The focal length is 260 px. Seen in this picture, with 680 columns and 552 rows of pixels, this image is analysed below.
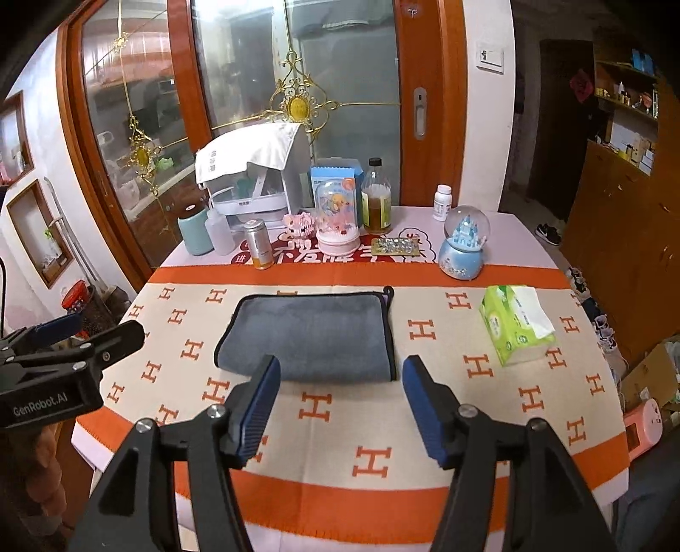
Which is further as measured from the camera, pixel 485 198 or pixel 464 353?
pixel 485 198

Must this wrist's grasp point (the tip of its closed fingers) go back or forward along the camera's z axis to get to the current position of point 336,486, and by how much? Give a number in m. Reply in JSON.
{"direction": "forward", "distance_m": 0.140}

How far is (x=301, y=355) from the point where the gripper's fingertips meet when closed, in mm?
293

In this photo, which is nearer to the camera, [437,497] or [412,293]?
[437,497]

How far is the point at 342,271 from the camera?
0.57m

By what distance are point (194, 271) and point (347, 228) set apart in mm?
428

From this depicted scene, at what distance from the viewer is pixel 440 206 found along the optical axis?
0.68 metres

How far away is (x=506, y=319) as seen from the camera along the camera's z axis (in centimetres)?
36.3

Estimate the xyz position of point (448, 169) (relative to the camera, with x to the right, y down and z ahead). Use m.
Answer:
(0.331, -0.378, 0.691)

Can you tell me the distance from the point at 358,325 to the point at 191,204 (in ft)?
1.97

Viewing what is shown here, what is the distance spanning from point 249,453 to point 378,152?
828mm

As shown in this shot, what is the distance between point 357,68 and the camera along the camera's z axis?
53.0 centimetres

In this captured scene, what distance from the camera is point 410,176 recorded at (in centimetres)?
74.4

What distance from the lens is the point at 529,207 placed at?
239.1 cm

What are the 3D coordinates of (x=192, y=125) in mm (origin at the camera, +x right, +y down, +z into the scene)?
(-491, -549, 624)

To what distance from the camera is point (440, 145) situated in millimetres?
654

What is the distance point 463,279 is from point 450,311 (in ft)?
0.32

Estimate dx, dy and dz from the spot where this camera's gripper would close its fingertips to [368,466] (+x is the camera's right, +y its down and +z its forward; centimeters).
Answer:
(3.5, 19.6, 15.9)

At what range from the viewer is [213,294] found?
55.6 cm

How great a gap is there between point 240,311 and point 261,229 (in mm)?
191

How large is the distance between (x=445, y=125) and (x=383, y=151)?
0.703 ft

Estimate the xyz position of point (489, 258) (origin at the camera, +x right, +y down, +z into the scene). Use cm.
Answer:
(37.1, -8.3, 57.2)

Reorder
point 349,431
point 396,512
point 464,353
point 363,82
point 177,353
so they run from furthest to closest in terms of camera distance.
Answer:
1. point 363,82
2. point 177,353
3. point 464,353
4. point 349,431
5. point 396,512

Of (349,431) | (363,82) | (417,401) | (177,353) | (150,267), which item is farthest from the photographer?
(150,267)

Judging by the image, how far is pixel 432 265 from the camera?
56.8 centimetres

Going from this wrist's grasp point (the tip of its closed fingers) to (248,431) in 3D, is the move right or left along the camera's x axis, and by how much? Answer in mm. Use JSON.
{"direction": "left", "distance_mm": 34}

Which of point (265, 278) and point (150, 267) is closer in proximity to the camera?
point (265, 278)
